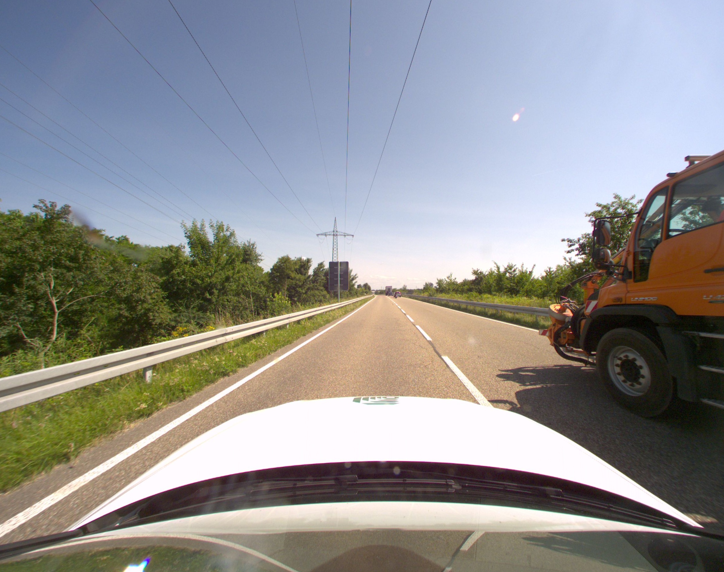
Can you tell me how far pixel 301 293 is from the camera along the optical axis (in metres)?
37.9

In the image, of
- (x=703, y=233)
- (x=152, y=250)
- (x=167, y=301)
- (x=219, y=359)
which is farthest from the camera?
(x=152, y=250)

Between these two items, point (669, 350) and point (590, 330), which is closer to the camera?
point (669, 350)

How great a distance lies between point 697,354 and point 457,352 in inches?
174

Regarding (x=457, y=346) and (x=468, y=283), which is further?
(x=468, y=283)

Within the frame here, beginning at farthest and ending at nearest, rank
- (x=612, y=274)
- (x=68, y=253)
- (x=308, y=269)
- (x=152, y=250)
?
1. (x=152, y=250)
2. (x=308, y=269)
3. (x=68, y=253)
4. (x=612, y=274)

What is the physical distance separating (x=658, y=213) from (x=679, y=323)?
124 cm

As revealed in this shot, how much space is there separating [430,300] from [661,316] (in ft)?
118

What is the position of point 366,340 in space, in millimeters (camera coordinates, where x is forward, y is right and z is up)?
(8927, 143, -1691)

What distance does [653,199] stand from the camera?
10.7 feet

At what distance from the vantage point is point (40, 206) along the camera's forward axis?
33.4ft

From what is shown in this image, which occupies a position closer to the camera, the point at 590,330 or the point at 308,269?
the point at 590,330

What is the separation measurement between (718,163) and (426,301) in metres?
36.3

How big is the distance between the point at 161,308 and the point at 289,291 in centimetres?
2454

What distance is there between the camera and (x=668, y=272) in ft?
9.74

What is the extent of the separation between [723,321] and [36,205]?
655 inches

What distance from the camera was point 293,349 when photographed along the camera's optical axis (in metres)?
7.57

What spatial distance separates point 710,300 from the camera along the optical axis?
2.57 m

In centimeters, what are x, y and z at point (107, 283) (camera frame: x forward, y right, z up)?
(1125, -977, 8)

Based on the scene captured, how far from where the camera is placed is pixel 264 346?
704cm

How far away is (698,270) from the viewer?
8.81 feet

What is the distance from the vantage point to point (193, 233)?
16.5 meters

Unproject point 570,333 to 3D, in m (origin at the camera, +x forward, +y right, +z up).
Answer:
(4.61, 3.48, -0.79)
